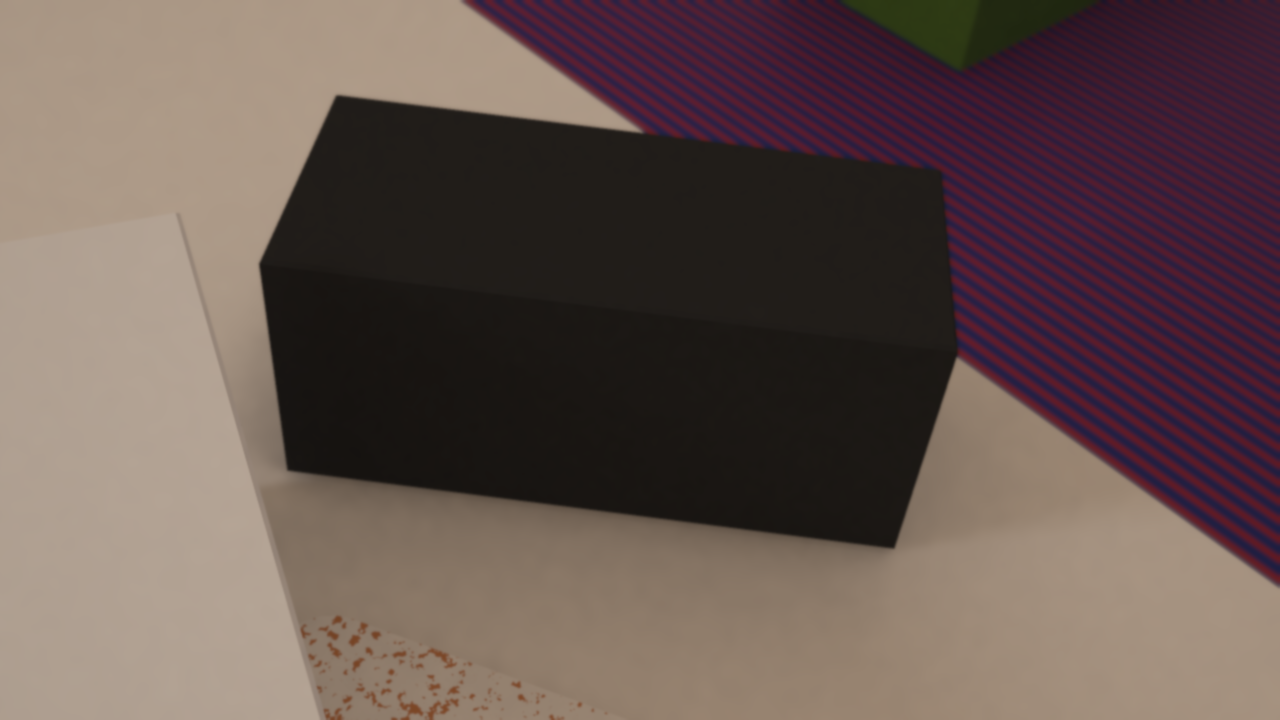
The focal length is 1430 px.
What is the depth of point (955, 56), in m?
1.676
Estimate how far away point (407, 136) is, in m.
0.305
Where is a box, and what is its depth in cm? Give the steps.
Pixel: (611, 320)
Edges: (261, 277), (954, 363)
Span in the image = sqrt((954 - 261)^2 + (363 - 277)^2) = 698 px
Physical span ≈ 13.4 cm
Distance from the camera = focal length * physical span / span in the image = 1430 * 13.4 / 698 = 27.5 cm
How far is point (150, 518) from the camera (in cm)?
20.6
